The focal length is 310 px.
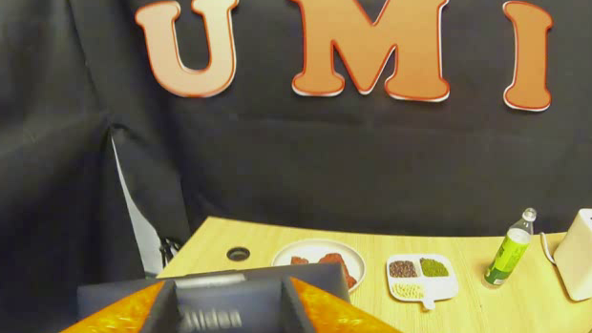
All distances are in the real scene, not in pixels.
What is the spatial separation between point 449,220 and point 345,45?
544 millimetres

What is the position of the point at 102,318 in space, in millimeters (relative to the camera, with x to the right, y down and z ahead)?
(-68, 68, 85)

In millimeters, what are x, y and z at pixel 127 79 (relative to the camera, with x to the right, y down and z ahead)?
(-529, -322, 833)

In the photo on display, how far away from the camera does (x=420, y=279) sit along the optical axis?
0.570 meters

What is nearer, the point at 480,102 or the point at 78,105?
the point at 480,102

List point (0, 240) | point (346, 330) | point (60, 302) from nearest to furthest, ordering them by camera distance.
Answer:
1. point (346, 330)
2. point (0, 240)
3. point (60, 302)

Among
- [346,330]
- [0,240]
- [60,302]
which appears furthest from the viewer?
[60,302]

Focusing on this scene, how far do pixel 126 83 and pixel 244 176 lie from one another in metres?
0.523

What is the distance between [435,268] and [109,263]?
1144 millimetres

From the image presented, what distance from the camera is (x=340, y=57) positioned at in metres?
0.611

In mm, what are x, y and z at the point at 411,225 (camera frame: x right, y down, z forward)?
(309, 173, 755)

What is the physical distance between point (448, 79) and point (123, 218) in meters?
1.223

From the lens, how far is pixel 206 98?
75.5cm

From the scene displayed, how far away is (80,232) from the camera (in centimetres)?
81.5

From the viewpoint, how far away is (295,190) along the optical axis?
0.795 meters

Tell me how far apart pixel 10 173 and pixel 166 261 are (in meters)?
0.915

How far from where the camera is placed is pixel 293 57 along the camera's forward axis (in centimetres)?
63.6

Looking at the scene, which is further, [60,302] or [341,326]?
[60,302]

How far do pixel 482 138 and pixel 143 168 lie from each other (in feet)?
3.498

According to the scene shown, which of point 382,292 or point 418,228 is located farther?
point 418,228

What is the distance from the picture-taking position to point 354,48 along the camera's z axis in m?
0.591

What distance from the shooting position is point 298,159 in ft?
2.468

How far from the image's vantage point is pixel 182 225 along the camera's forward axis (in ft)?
3.857
